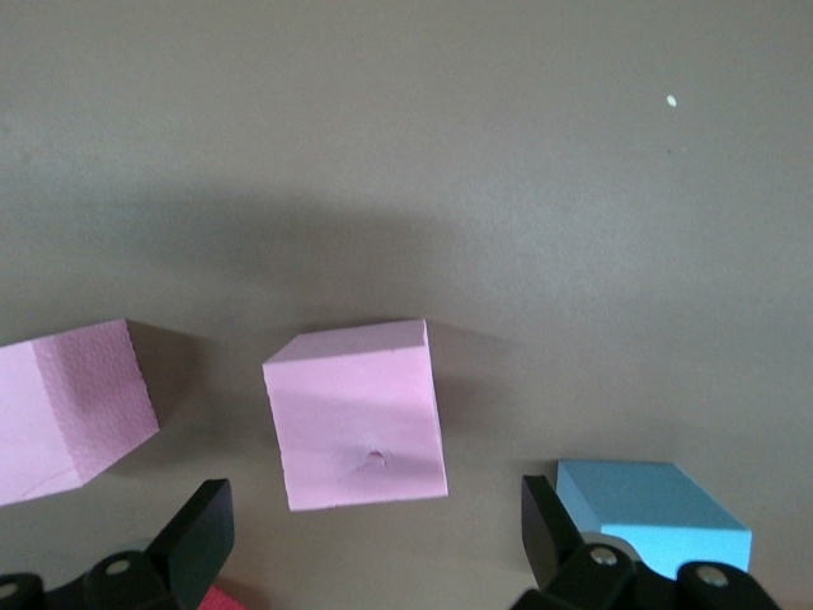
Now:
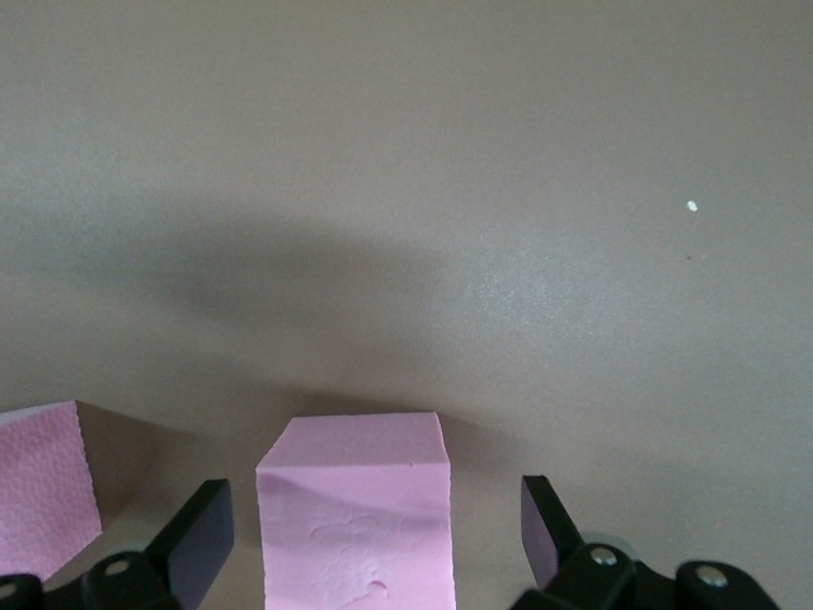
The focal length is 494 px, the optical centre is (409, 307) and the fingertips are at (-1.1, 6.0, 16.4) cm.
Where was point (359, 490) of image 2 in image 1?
[350, 375]
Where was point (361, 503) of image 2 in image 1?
[353, 385]
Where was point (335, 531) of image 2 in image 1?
[334, 410]
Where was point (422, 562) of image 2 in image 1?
[411, 432]
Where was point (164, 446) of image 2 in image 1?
[201, 354]
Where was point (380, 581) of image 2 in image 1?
[377, 451]
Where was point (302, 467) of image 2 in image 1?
[301, 360]
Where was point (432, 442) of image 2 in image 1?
[415, 336]
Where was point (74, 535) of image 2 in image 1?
[137, 428]
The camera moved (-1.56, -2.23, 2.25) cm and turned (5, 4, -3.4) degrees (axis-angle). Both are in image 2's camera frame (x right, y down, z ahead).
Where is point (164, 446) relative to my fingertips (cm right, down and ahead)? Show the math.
Same point in image 1: (201, 354)
Lens distortion: small
Corrected for the turn = (201, 354) rotated by (-5, -4, 3.4) degrees = (153, 386)
Parallax in y = 386 - 446 = -60 px
Pixels from centre = 386 - 307 = 79 px
Depth = (focal length * move down - pixels from centre * move ahead) / parallax = (494 * (-2.23) - 79 * 2.25) / (-60) = (-1101.62 - 177.75) / (-60) = -1279.37 / (-60) = 21.3 cm
Right of the camera ≈ -10.7 cm
Down from the camera ≈ 6.1 cm
From the fingertips = (right, down, depth) - fingertips = (-10.7, 6.1, 21.3) - (-1.1, 6.0, 16.4) = (-9.6, 0.1, 4.9) cm
Between the fingers? no
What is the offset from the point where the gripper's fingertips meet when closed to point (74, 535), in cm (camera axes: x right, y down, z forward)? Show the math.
Same point in image 1: (137, 428)
Lens distortion: small
Corrected for the turn = (137, 428) rotated by (-5, -4, 3.4) degrees = (74, 462)
Parallax in y = 462 - 535 = -73 px
Pixels from centre = 462 - 307 = 155 px
Depth = (focal length * move down - pixels from centre * move ahead) / parallax = (494 * (-2.23) - 155 * 2.25) / (-73) = (-1101.62 - 348.75) / (-73) = -1450.37 / (-73) = 19.9 cm
Right of the camera ≈ -13.7 cm
Down from the camera ≈ 9.3 cm
From the fingertips = (right, down, depth) - fingertips = (-13.7, 9.3, 19.9) - (-1.1, 6.0, 16.4) = (-12.6, 3.3, 3.5) cm
Between the fingers? no
